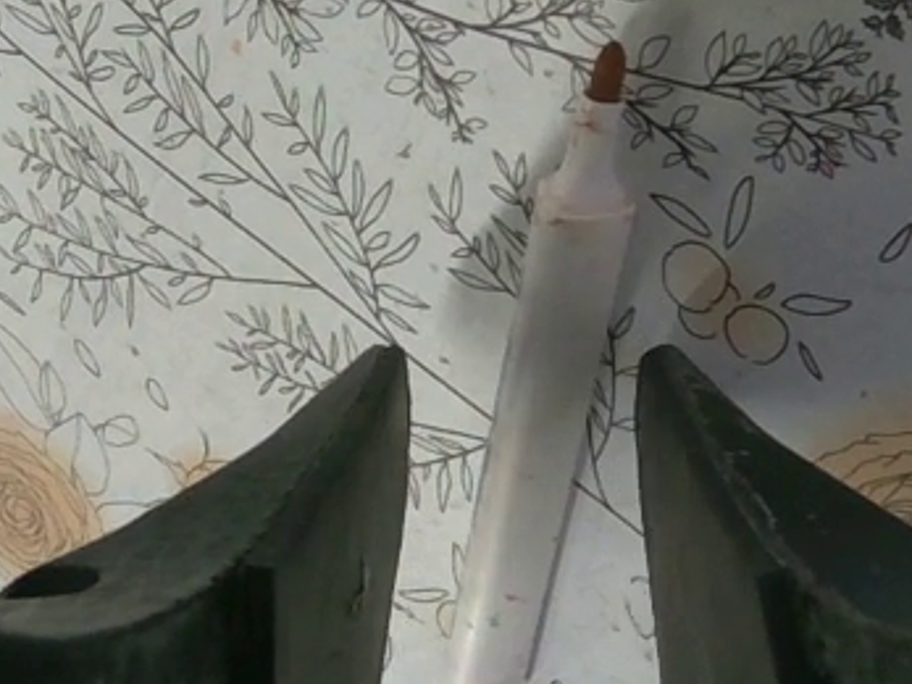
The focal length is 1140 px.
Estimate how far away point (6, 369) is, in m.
0.211
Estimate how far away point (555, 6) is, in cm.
14.1
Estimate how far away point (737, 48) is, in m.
0.133
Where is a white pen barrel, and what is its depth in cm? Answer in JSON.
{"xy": [574, 256], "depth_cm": 14.4}
